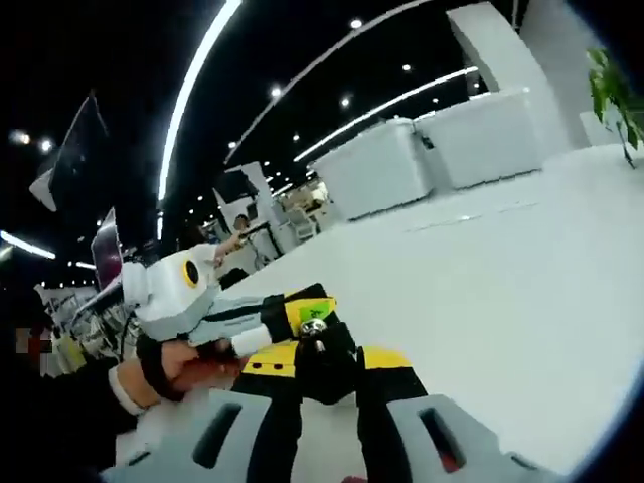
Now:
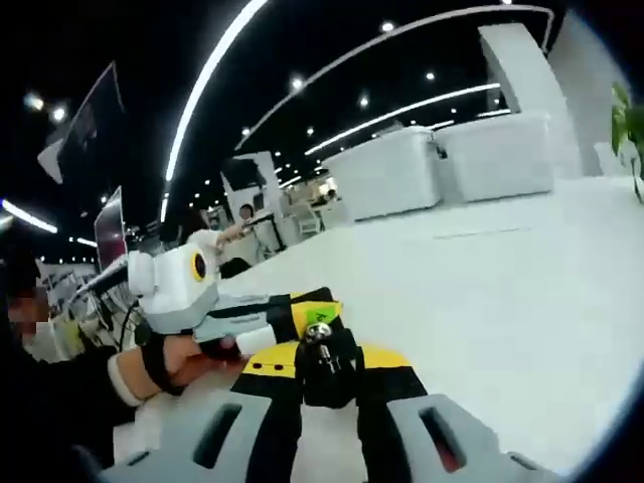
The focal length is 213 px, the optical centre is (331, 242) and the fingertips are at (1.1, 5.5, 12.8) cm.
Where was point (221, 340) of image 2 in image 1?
[217, 343]
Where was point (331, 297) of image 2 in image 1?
[324, 293]
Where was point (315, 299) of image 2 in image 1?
[308, 296]
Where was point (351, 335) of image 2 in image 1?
[346, 328]
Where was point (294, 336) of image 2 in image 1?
[289, 334]
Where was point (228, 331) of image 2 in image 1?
[223, 333]
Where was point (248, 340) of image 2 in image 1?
[243, 341]
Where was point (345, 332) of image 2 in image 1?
[340, 326]
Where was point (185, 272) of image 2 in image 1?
[178, 278]
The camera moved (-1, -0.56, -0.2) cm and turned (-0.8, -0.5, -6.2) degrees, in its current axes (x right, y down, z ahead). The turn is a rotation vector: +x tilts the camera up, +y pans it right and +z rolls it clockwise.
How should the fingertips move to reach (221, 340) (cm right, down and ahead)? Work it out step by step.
Same point in image 1: (217, 343)
Lens distortion: too large to triangulate
Estimated depth ≈ 13.9 cm
Right of the camera ≈ -8.7 cm
Down from the camera ≈ 7.8 cm
From the fingertips = (right, down, depth) − fingertips = (-8.7, 7.8, 13.9) − (1.1, 5.5, 12.8) = (-9.8, 2.3, 1.1) cm
Would closing now pinch that exact spot? no
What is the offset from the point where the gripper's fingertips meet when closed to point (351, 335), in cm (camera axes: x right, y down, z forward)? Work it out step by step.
Same point in image 1: (346, 328)
Lens distortion: too large to triangulate
Estimated depth ≈ 13.8 cm
Right of the camera ≈ 1.4 cm
Down from the camera ≈ 6.5 cm
From the fingertips = (right, down, depth) − fingertips = (1.4, 6.5, 13.8) − (1.1, 5.5, 12.8) = (0.3, 1.0, 1.0) cm
Would closing now pinch that exact spot? maybe
